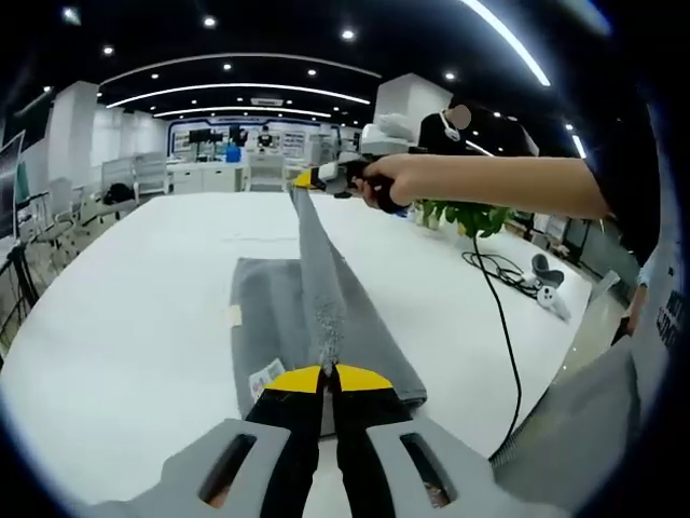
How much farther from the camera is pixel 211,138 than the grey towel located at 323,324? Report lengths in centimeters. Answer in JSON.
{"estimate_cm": 432}
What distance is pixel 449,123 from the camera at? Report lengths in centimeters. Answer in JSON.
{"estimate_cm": 136}
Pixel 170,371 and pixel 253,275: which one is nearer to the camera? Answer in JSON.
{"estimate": "pixel 170,371"}
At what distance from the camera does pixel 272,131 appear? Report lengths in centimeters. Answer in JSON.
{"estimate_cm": 535}
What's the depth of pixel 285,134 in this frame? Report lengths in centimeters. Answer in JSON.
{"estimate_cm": 546}
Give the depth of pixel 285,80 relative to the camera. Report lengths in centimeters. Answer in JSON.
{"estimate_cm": 370}
